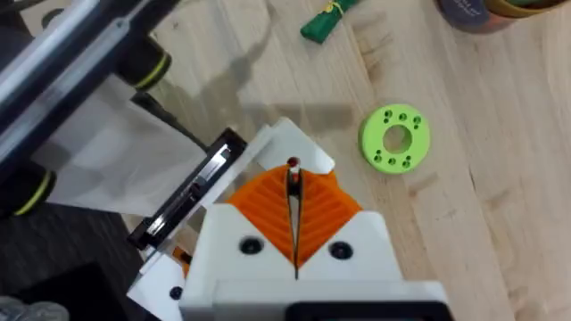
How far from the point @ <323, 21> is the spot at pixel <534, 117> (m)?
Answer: 0.316 m.
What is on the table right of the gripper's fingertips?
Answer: It is a bright green ring-shaped piece with small holes around it.
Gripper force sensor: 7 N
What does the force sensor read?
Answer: 7 N
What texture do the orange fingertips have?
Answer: Slanted parallel ridges
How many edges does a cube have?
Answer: 12 edges
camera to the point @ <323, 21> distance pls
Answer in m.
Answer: 0.381 m.
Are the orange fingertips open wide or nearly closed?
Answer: They are nearly closed, with a narrow gap between them.
